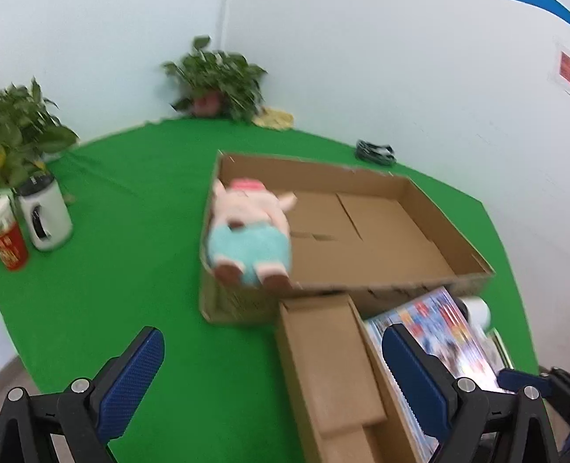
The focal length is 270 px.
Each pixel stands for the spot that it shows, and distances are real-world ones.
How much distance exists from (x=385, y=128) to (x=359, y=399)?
40.12 inches

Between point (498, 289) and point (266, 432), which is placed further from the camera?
point (498, 289)

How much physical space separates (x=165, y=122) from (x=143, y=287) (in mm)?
894

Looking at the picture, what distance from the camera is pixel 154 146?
741mm

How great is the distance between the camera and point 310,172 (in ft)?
1.876

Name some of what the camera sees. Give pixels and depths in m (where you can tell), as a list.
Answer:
- white jug [43, 216]: 0.300 m
- red cup [5, 233]
- large open cardboard box [438, 216]: 0.493 m
- small brown box [328, 384]: 0.209 m

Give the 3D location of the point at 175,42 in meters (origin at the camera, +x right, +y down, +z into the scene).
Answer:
(-0.438, -0.799, 0.847)

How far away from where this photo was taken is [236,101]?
1.053m

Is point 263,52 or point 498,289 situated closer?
point 498,289

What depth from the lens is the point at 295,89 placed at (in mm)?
1094

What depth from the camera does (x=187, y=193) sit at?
1.770 ft

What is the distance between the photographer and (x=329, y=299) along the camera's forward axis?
0.927 ft

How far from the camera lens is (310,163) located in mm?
561

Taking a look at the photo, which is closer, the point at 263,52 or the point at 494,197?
the point at 494,197

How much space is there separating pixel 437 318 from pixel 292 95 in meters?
1.120

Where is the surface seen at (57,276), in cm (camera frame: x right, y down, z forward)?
(-34.8, 6.4, 29.9)

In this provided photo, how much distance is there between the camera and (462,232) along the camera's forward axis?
0.640 metres

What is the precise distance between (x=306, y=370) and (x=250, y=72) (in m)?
1.137
